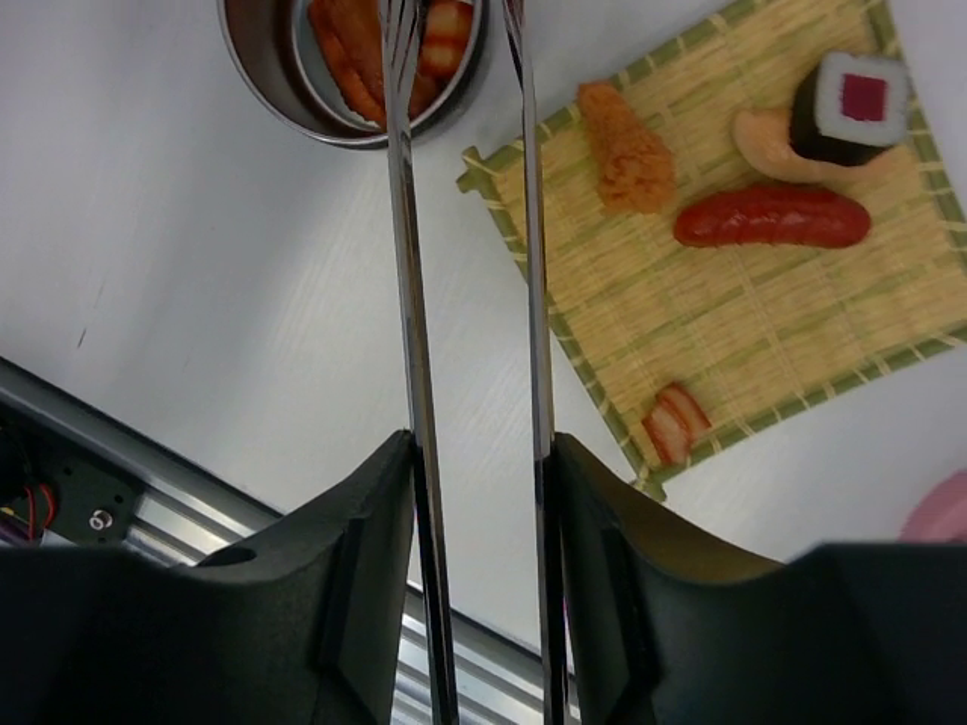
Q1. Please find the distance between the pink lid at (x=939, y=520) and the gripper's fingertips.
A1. 331 millimeters

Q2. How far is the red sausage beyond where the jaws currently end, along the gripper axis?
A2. 164 millimeters

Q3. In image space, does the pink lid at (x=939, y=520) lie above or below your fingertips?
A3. below

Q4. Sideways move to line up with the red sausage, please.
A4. 136 millimeters right

